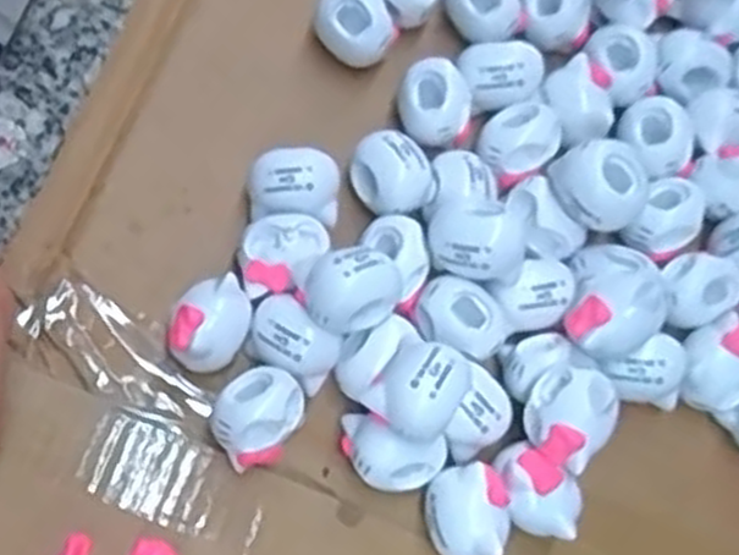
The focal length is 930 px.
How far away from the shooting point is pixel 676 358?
0.280m

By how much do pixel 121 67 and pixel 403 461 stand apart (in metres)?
0.149

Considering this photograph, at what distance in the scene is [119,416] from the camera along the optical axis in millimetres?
246

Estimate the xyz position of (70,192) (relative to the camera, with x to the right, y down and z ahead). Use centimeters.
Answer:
(-8.8, -2.5, 26.7)

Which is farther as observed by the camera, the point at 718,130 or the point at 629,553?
the point at 718,130

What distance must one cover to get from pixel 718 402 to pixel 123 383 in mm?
170

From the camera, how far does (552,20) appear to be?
1.024 ft

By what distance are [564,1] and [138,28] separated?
13.3cm

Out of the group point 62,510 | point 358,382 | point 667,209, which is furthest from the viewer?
point 667,209

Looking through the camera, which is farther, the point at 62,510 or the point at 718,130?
the point at 718,130

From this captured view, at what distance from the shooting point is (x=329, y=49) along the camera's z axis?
0.294 m

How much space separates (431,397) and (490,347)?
0.042 meters

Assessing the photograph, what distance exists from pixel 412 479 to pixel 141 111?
13.5 centimetres

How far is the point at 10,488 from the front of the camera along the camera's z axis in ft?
0.761

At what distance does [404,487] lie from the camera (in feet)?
0.832

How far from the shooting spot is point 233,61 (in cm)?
29.8

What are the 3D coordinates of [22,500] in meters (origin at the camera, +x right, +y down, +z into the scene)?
(-0.091, 0.058, 0.231)

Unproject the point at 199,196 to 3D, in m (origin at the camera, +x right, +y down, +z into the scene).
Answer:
(-0.051, -0.025, 0.277)

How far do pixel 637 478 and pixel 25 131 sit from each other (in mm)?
210

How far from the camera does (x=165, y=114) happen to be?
11.17 inches

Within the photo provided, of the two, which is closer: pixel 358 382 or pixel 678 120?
pixel 358 382

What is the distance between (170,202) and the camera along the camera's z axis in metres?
0.273

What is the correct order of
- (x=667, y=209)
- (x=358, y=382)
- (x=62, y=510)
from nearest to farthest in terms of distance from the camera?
1. (x=62, y=510)
2. (x=358, y=382)
3. (x=667, y=209)
